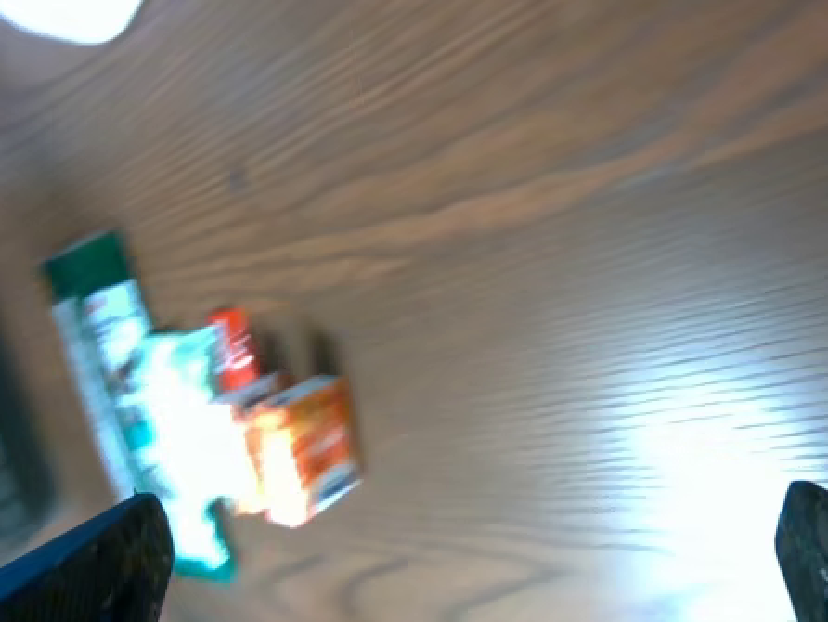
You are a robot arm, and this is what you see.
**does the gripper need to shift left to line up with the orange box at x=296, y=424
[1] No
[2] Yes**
[2] Yes

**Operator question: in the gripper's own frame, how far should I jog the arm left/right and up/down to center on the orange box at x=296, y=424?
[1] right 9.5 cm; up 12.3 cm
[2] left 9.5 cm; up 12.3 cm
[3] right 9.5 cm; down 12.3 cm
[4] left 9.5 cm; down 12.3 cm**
[4] left 9.5 cm; down 12.3 cm

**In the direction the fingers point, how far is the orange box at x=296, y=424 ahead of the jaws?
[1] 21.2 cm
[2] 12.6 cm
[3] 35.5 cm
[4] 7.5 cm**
[1] 21.2 cm

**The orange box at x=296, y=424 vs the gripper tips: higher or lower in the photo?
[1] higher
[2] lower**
[1] higher

